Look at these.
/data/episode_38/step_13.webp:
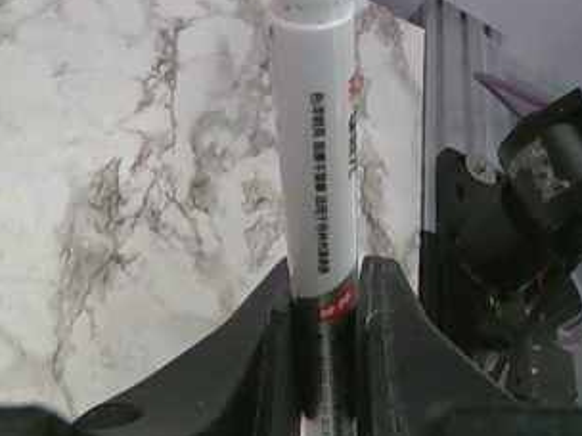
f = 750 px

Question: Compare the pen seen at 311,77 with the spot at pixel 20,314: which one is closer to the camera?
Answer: The pen seen at 311,77

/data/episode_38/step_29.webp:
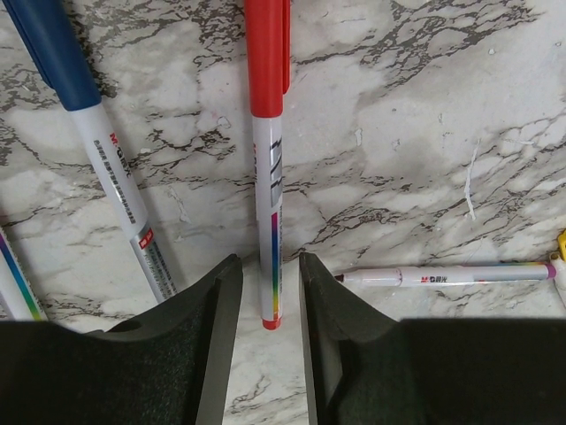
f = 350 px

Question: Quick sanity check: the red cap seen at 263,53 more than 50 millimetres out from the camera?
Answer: Yes

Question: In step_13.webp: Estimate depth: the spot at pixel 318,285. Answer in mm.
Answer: 108 millimetres

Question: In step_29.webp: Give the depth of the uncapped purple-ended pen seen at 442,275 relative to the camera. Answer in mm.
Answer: 172 millimetres

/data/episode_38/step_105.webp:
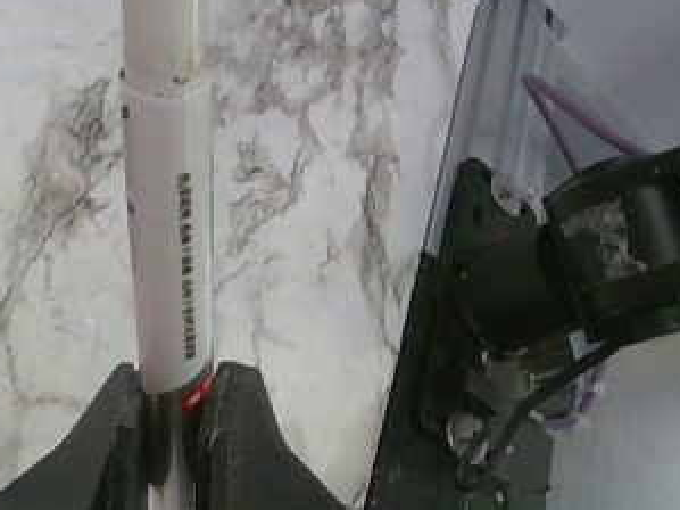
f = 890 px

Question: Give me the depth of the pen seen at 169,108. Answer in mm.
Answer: 91 millimetres

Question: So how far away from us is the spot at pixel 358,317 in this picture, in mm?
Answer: 470 millimetres

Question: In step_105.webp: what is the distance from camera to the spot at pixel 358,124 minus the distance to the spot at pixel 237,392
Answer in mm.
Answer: 400 millimetres

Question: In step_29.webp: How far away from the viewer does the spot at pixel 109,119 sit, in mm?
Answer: 112 millimetres

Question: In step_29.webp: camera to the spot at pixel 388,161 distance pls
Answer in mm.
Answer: 144 millimetres

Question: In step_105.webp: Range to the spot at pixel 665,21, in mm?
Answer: 720 millimetres

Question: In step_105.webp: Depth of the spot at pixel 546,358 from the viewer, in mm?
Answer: 544 millimetres

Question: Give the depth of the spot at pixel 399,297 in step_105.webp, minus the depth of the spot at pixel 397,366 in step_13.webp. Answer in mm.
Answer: 408 millimetres

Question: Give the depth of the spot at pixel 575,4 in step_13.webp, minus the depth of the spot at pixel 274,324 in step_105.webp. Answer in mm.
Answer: 272 millimetres

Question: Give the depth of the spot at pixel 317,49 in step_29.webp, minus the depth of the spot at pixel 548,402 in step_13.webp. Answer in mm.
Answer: -367 millimetres

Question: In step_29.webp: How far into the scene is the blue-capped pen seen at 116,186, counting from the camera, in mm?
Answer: 113 millimetres

